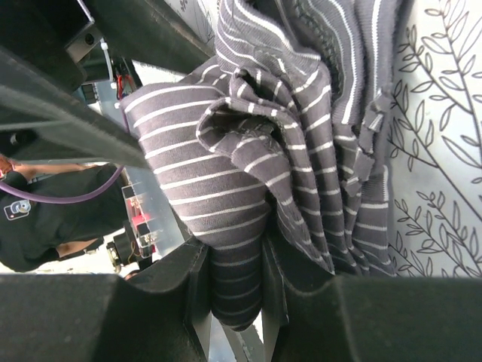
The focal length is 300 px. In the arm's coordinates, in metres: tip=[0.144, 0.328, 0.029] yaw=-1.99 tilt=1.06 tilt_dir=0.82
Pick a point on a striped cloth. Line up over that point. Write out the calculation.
Striped cloth: pixel (280, 116)
Going straight down, the gripper lands at: (265, 211)
Gap right in the picture ≈ 0.032 m
Gap up in the picture ≈ 0.067 m
Picture right, in the arm's axes = (cos(yaw), sin(yaw)) = (cos(-1.99), sin(-1.99)) = (-0.407, -0.913)
Picture up, in the arm's axes = (-sin(yaw), cos(yaw)) = (0.913, -0.407)
Move = gap right × picture right + gap up × picture up = 0.032 × (-0.407, -0.913) + 0.067 × (0.913, -0.407) = (0.048, -0.056) m
Goal = tip + move = (0.144, 0.328) + (0.048, -0.056) = (0.192, 0.272) m
Length of the move = √(0.048² + (-0.056)²) = 0.074 m
Lined up before the move (within 0.02 m)? 0.074 ≥ 0.02, so no
